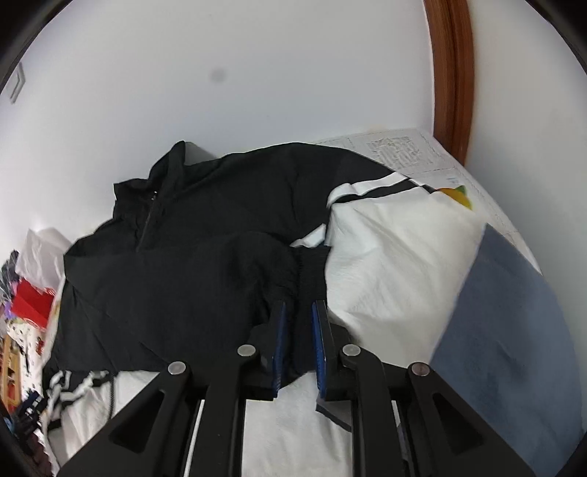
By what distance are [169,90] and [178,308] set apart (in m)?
0.311

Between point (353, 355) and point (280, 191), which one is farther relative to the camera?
point (280, 191)

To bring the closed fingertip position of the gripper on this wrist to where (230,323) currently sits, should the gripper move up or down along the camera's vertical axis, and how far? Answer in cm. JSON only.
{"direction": "down", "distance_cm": 2.2}

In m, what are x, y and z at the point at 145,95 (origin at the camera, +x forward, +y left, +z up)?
(0.235, 0.238, 0.237)

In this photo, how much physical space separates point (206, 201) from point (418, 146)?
0.315 m

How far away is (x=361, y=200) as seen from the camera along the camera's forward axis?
0.190 meters

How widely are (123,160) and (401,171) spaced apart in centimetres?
46.0

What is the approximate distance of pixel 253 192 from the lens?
282 millimetres

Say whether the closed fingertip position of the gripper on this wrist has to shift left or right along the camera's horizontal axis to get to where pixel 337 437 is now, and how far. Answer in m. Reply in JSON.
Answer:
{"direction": "right", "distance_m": 0.024}

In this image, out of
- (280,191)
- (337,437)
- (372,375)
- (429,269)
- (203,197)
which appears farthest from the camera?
(203,197)

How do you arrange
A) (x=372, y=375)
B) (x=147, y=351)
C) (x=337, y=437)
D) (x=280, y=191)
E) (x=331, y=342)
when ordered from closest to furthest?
(x=372, y=375)
(x=331, y=342)
(x=337, y=437)
(x=147, y=351)
(x=280, y=191)

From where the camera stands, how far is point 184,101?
261 mm

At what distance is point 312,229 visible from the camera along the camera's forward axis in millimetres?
223

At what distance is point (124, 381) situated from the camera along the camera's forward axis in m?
0.162

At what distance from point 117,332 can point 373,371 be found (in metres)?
0.279

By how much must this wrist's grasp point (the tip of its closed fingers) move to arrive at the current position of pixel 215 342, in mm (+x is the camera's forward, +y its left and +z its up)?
(26, 65, -36)

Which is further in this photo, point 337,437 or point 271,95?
point 271,95

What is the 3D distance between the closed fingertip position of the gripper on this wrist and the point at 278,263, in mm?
71

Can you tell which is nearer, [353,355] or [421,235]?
[353,355]

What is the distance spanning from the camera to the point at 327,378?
0.066 metres

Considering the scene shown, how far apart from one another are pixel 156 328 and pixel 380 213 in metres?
0.217

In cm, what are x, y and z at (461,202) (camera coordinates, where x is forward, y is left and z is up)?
(19.8, -17.8, 4.9)

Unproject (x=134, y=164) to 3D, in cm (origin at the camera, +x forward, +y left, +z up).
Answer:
(32.0, 30.3, 15.4)

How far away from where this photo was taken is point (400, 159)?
0.860 ft

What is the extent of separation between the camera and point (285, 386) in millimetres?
142

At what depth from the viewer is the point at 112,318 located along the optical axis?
203 mm

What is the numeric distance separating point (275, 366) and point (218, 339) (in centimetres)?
10.4
